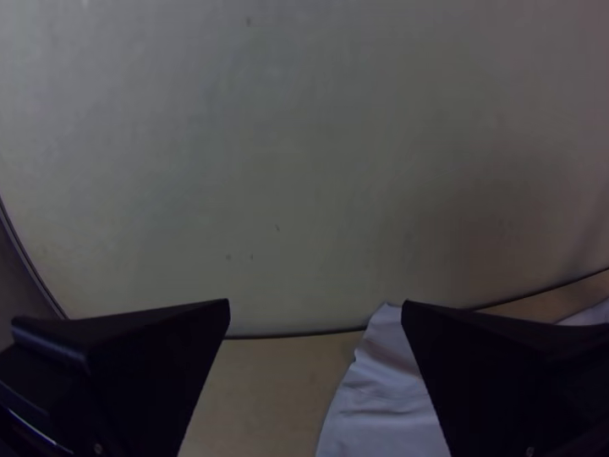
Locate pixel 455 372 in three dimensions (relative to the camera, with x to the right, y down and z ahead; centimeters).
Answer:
(4.1, 3.9, 6.5)

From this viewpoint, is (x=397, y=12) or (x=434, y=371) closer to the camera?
(x=434, y=371)

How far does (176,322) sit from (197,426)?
334 mm

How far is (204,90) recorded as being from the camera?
0.811 ft

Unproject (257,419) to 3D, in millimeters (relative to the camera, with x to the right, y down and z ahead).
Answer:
(-60, 235, 301)

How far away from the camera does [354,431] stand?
280 mm

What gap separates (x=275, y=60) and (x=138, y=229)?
253 millimetres

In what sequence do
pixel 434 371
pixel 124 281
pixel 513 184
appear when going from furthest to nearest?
1. pixel 124 281
2. pixel 513 184
3. pixel 434 371

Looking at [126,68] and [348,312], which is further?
[348,312]

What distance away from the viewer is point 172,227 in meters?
0.324

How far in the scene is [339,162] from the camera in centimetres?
29.3

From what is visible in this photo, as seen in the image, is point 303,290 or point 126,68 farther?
point 303,290

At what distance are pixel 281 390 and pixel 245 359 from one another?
7.3 cm

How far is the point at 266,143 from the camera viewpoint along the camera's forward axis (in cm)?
28.0

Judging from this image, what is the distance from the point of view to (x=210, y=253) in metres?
0.348

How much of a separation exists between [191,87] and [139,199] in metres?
0.143

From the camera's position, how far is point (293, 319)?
0.412 m

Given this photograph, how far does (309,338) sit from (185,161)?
293mm

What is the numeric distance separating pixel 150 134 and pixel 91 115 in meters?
0.082

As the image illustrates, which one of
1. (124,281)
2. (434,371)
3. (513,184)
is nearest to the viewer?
(434,371)

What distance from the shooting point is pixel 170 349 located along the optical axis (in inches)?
2.44

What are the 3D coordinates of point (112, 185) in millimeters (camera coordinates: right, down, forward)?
(-228, -51, 290)

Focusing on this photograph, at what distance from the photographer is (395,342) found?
386 mm
